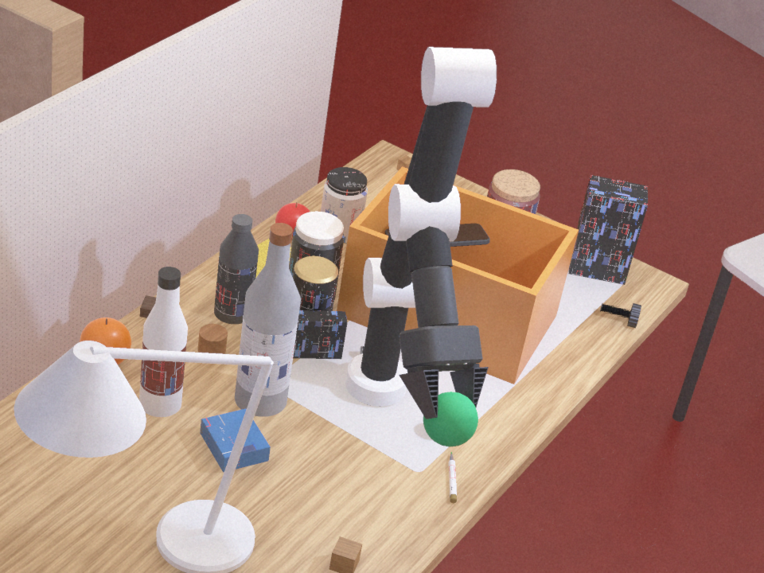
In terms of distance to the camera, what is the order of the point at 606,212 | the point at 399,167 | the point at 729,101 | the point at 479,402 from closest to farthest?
the point at 479,402
the point at 606,212
the point at 399,167
the point at 729,101

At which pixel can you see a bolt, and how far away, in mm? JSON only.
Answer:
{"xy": [625, 313], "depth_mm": 2523}

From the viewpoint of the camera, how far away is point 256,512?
2089 millimetres

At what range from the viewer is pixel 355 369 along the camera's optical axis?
2297 mm

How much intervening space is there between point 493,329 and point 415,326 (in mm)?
128

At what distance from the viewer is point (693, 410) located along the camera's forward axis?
3609mm

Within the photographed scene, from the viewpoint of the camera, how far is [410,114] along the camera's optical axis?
4.50m

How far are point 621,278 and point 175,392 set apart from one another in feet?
2.70

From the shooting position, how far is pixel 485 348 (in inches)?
93.00

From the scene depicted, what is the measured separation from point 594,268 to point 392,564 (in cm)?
76.6

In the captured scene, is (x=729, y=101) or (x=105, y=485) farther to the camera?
(x=729, y=101)

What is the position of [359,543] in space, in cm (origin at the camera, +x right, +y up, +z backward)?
(-2.9, -33.1, -202.7)

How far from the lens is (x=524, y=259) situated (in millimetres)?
2483

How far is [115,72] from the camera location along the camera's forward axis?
2325mm

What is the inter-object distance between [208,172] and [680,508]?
4.342 feet

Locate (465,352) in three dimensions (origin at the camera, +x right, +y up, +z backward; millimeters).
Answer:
(101, -81, -1907)

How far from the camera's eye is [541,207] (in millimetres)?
4203

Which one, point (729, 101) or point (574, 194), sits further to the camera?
point (729, 101)
